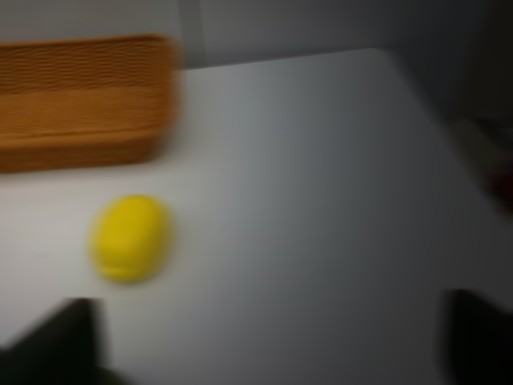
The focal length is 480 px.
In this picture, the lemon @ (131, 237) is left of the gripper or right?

left

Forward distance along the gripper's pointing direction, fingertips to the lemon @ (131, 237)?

0.260 meters

